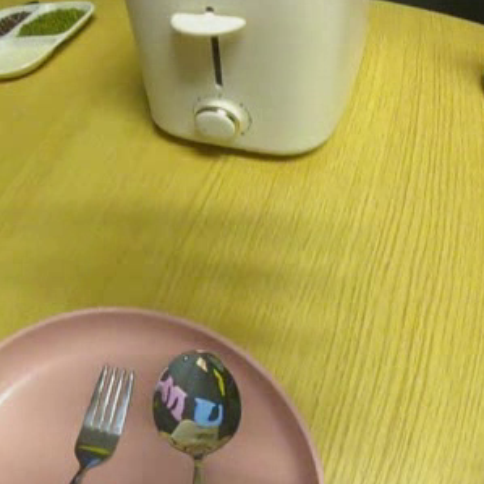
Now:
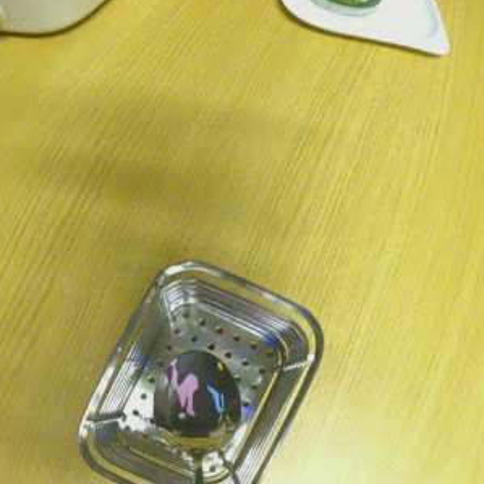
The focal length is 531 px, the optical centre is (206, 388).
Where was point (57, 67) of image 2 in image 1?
[313, 202]
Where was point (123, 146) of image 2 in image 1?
[441, 307]
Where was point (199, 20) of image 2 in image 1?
[444, 147]
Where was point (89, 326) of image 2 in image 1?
out of view
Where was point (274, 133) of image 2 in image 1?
out of view
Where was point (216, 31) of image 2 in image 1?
[467, 162]
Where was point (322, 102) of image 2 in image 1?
out of view
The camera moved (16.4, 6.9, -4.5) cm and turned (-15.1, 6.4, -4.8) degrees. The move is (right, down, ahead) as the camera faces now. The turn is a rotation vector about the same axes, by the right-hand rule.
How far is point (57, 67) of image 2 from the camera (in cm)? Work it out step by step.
Match in image 1: (313, 202)
Lens distortion: too large to triangulate
Estimated depth ≈ 31.9 cm
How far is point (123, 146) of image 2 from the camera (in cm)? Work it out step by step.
Match in image 1: (441, 307)
Lens distortion: too large to triangulate
Estimated depth ≈ 31.4 cm
